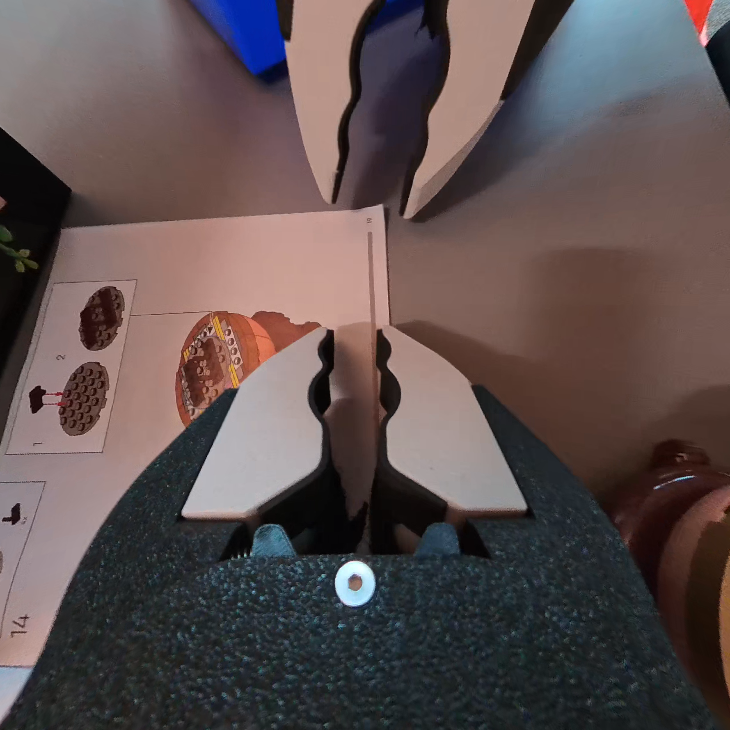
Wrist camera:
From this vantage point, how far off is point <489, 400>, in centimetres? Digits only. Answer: 9.1
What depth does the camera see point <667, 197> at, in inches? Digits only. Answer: 6.5
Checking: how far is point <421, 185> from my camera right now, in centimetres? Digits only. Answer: 13.7
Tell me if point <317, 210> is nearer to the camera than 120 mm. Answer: No
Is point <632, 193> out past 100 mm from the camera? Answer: Yes
